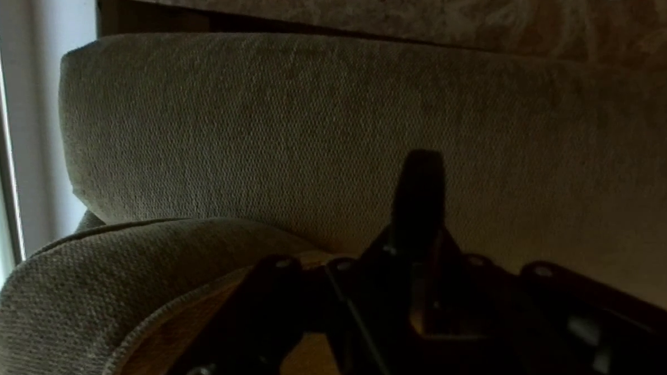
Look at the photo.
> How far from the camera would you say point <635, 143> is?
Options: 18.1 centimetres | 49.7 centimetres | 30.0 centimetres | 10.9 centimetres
30.0 centimetres
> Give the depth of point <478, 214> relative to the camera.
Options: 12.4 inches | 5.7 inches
12.4 inches
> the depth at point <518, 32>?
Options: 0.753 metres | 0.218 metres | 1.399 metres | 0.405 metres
0.405 metres
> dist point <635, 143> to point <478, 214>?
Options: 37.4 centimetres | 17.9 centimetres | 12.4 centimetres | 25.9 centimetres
12.4 centimetres
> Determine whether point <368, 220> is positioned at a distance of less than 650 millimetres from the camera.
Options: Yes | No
Yes
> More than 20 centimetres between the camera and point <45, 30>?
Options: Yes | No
Yes
